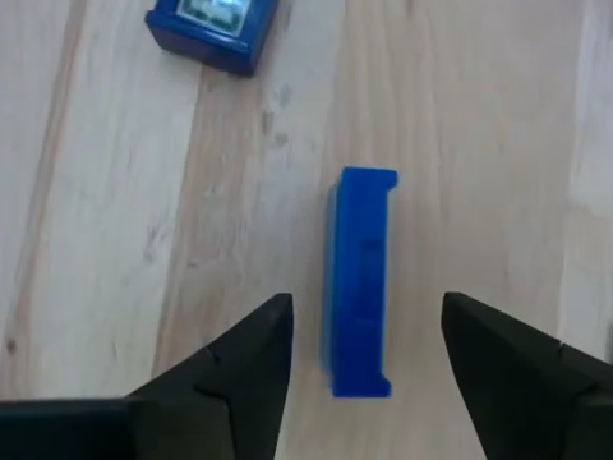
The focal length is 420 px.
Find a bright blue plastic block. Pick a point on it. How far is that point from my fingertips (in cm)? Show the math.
Where the fingertips would meet: pixel (366, 307), depth ~ 11.0 cm
Bright blue plastic block: pixel (356, 238), depth ~ 12.1 cm
Forward = object depth - fingertip depth = 12.1 - 11.0 = 1.1 cm
Right of the fingertips ~ -0.2 cm
Down from the fingertips ~ -1.8 cm
Total distance = sqrt(forward**2 + right**2 + down**2) = sqrt(1.1**2 + (-0.2)**2 + (-1.8)**2) = 2.1 cm
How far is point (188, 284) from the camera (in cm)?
14.5
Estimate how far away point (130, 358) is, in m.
0.141
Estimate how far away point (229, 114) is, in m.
0.150
